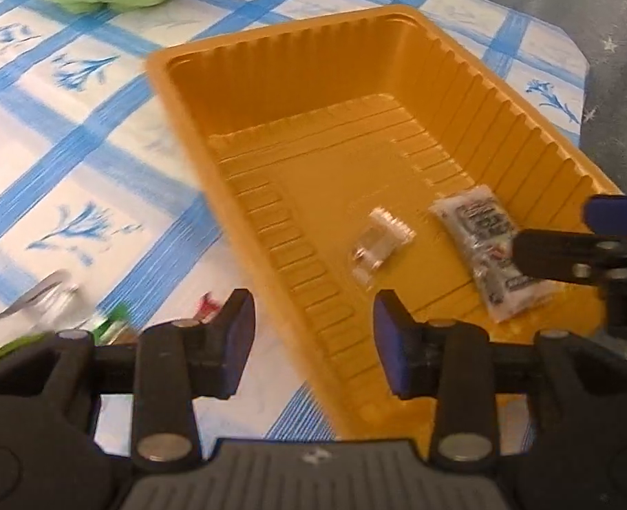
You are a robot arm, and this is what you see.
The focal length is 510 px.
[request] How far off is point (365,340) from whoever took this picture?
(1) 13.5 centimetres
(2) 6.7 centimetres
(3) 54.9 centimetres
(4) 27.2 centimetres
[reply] 4
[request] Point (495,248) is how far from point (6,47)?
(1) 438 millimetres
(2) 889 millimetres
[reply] 1
